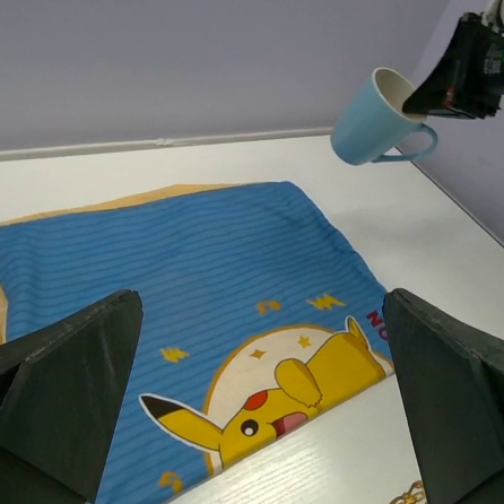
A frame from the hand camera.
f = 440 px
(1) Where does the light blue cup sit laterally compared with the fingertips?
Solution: 11.3cm right
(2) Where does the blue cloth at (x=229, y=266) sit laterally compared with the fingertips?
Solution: 5.9cm left
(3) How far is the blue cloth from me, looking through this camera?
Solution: 58.3cm
